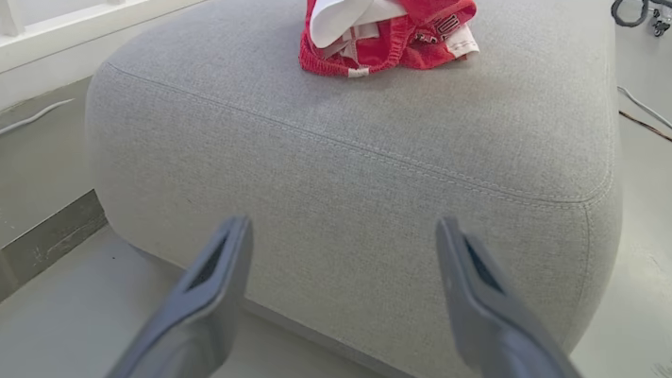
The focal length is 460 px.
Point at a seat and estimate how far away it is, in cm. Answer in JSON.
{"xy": [339, 156], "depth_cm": 37.4}
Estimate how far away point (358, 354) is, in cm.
49.3
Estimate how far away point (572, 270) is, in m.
0.350
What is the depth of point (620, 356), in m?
0.626
